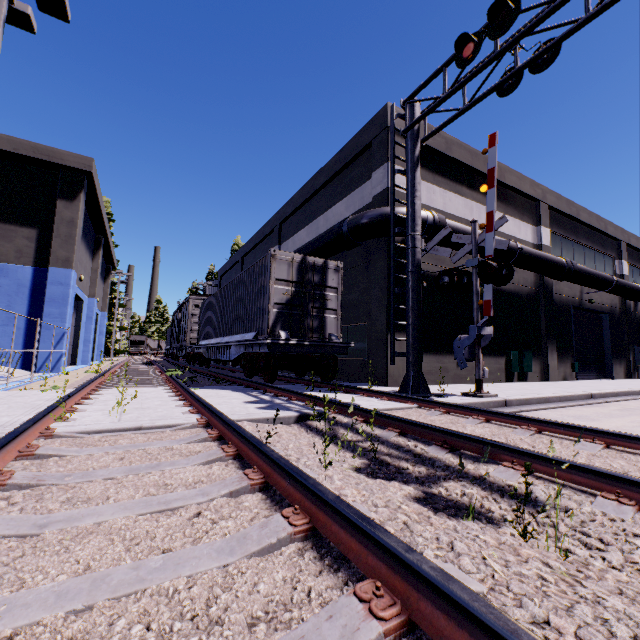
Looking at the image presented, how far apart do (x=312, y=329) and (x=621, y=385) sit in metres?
16.1

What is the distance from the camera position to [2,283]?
583 inches

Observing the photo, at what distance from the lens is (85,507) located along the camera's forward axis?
2246mm

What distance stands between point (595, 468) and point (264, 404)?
5215 mm

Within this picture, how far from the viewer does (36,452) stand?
10.3 feet

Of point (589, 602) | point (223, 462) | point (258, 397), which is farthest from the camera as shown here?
point (258, 397)

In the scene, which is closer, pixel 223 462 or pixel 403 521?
pixel 403 521

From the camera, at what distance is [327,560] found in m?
1.73

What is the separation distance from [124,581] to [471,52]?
10.2 m

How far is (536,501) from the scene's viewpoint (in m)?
2.66

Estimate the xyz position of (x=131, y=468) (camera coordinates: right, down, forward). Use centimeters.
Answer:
(-174, 137, 296)

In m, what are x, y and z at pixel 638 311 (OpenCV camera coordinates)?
(24.28, -0.65, 24.39)

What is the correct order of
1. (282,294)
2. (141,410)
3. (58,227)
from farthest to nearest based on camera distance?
(58,227) > (282,294) > (141,410)

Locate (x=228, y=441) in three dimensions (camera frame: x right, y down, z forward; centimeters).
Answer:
(-106, 141, 371)

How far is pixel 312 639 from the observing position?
1.21 meters

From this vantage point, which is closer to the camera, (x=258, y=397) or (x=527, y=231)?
(x=258, y=397)

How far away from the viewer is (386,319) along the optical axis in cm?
1162

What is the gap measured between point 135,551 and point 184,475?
110cm

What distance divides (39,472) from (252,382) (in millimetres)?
7302

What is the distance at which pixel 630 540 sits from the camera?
7.02 feet

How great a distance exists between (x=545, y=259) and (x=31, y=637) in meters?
18.6

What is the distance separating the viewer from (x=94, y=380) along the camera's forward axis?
28.5 ft
